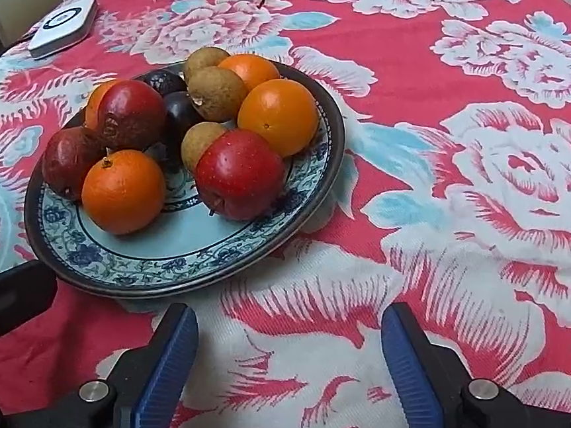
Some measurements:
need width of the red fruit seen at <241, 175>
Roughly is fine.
The real width of the red fruit seen at <241, 175> is roughly 31 millimetres.
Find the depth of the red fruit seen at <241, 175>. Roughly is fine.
The estimated depth of the red fruit seen at <241, 175> from the camera is 135 millimetres.
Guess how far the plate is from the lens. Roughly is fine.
The camera is separated from the plate by 146 millimetres.
